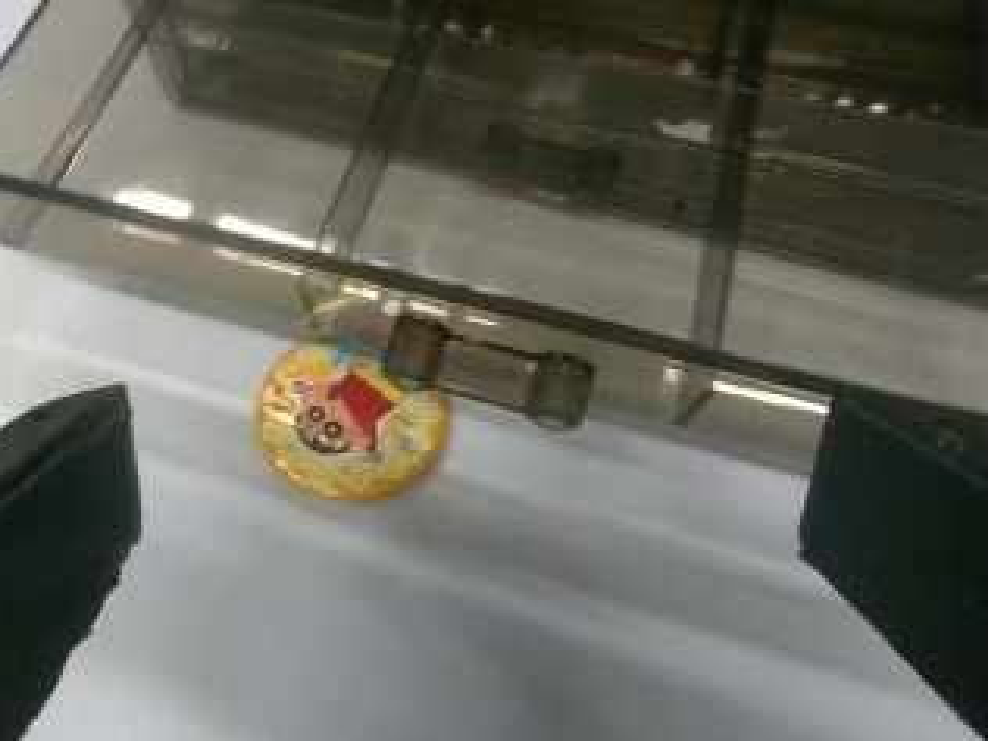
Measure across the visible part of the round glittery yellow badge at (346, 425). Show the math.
True size ≈ 4.2 cm
Endpoints: (271, 377), (421, 473)
Apparent size = √((421 - 271)² + (473 - 377)²) = 178 px
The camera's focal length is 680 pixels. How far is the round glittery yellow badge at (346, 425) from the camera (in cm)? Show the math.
Depth = focal length × true size / apparent size = 680 × 4.2 / 178 = 16.0 cm
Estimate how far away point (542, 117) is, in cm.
16.2
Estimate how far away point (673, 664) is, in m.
0.14
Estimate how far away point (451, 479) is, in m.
0.15
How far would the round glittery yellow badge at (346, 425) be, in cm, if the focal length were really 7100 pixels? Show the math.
Depth = focal length × true size / apparent size = 7100 × 4.2 / 178 = 167.5 cm
